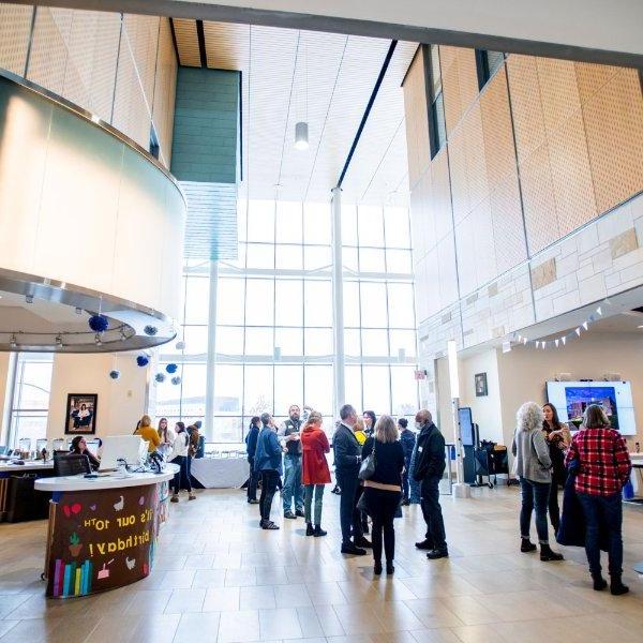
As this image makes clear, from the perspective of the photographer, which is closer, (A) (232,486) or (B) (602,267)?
(B) (602,267)

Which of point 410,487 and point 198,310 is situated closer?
point 410,487

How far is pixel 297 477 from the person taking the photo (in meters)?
7.17

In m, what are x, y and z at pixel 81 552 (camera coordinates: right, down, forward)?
(-1.93, 1.86, 3.80)

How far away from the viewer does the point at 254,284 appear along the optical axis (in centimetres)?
1795

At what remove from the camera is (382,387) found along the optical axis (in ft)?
57.7

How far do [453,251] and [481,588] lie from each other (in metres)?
7.61

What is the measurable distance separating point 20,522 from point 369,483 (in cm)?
577

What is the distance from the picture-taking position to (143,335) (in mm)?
5590

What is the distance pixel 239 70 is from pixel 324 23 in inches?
434

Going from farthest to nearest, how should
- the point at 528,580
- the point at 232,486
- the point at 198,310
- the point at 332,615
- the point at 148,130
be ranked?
the point at 198,310 > the point at 232,486 > the point at 148,130 > the point at 528,580 > the point at 332,615

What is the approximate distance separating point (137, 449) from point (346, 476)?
2.23 m

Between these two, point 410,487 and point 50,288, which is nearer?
point 50,288

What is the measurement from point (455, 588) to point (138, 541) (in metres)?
2.74

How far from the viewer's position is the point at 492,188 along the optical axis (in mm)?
8742

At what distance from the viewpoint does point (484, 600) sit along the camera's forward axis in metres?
3.59

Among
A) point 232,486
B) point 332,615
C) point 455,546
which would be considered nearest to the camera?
point 332,615

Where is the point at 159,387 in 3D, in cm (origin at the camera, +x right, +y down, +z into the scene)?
(-573, 232, 1661)

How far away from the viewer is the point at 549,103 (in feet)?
23.4

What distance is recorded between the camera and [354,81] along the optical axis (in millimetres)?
11945

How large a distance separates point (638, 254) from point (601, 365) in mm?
5750

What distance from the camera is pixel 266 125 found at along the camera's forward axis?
44.1 ft

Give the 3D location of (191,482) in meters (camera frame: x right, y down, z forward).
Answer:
(-2.88, 3.57, 10.42)
